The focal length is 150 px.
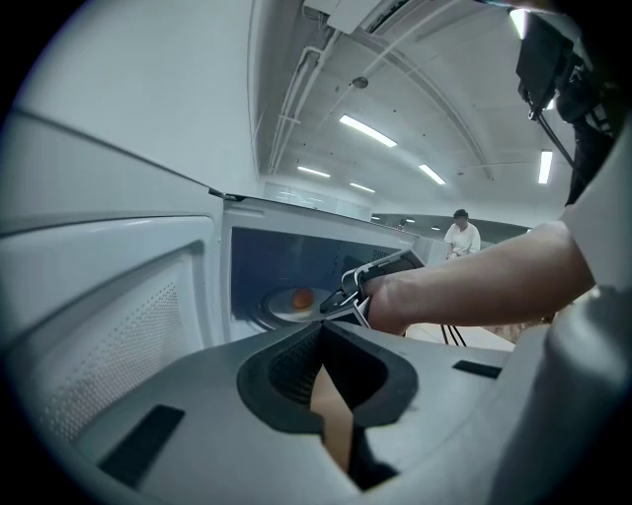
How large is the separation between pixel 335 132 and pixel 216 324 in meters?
4.689

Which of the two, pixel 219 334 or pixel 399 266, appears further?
pixel 399 266

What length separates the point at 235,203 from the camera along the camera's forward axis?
137mm

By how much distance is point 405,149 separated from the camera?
132.81 inches

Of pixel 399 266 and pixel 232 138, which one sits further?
pixel 232 138

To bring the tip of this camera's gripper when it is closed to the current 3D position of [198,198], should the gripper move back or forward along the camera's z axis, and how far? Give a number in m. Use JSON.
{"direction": "back", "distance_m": 0.036}

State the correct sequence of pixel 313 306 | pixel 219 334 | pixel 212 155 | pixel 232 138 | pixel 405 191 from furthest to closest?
pixel 405 191
pixel 232 138
pixel 212 155
pixel 313 306
pixel 219 334

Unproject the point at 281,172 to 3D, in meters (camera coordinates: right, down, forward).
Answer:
(-1.579, -3.031, 5.274)

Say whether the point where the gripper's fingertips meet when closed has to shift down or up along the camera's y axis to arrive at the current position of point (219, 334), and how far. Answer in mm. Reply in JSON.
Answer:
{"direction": "down", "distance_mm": 40}

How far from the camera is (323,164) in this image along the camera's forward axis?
5231mm

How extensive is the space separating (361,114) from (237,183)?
308.1 centimetres

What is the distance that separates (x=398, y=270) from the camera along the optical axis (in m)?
0.190

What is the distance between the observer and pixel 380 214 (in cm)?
606.6

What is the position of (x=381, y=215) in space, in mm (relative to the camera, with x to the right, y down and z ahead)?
(2540, -1504, 6109)

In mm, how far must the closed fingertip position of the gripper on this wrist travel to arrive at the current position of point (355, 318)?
26

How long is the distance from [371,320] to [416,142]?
15.253ft

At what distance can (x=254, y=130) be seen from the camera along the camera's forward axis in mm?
1900

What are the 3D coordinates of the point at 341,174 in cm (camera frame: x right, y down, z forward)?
(73.1, -304.2, 553.7)

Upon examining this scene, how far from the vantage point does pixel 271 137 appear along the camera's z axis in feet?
11.251

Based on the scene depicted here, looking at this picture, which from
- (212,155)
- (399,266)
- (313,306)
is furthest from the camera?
(212,155)

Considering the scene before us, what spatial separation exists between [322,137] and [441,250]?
482.7cm

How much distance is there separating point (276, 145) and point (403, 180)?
4.626 m

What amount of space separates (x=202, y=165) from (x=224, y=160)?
1.608 feet

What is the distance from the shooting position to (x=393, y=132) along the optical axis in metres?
2.910

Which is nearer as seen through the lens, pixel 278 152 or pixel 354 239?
pixel 354 239

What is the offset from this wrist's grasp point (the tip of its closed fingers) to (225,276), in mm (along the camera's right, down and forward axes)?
(-113, -25, 34)

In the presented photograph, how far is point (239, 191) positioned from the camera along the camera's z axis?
216.5 centimetres
